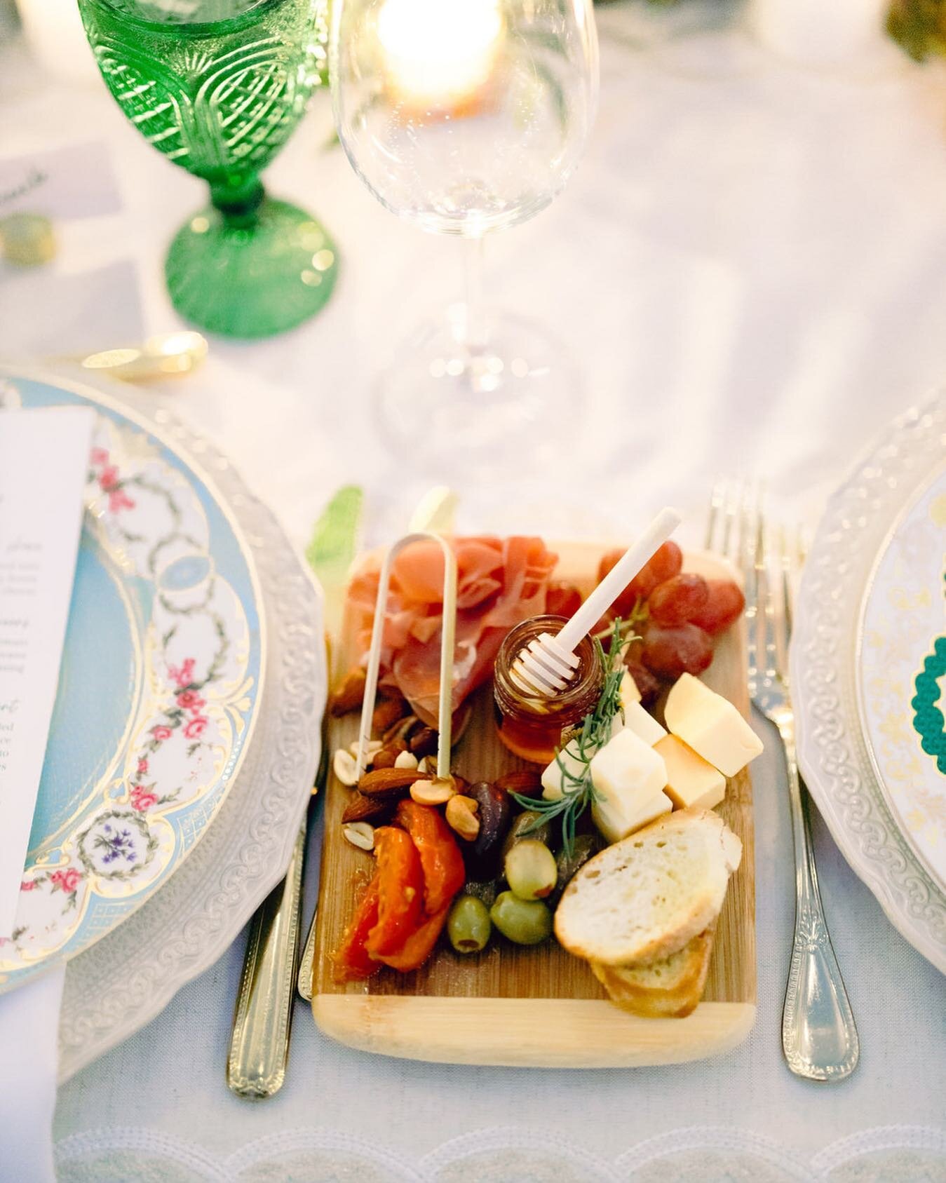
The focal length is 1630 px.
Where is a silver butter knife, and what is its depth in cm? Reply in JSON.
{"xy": [284, 902], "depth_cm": 53.2}
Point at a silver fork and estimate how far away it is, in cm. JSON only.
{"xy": [768, 693], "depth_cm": 56.5}
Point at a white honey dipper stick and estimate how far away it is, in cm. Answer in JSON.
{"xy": [562, 646], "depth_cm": 51.2}
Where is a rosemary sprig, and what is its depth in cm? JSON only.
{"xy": [583, 747], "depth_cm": 51.7}
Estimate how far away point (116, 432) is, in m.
0.594
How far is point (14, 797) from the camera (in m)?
0.530
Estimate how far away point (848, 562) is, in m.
0.569
